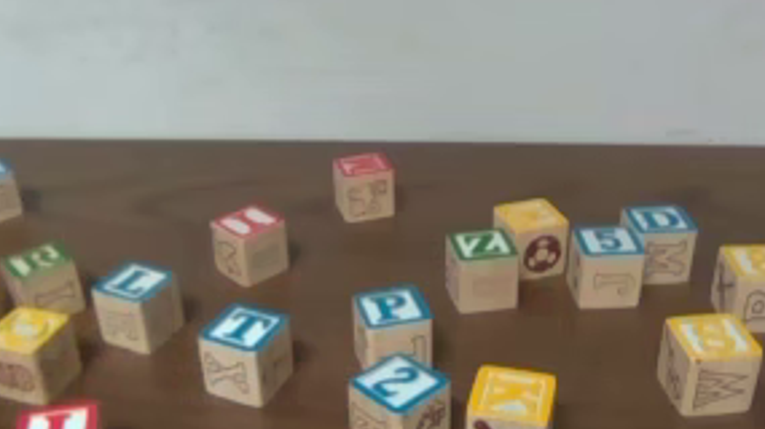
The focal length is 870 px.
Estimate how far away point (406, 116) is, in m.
0.62
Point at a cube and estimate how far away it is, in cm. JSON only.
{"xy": [245, 339], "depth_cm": 37.0}
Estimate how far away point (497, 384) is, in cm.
33.5
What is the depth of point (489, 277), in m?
0.43
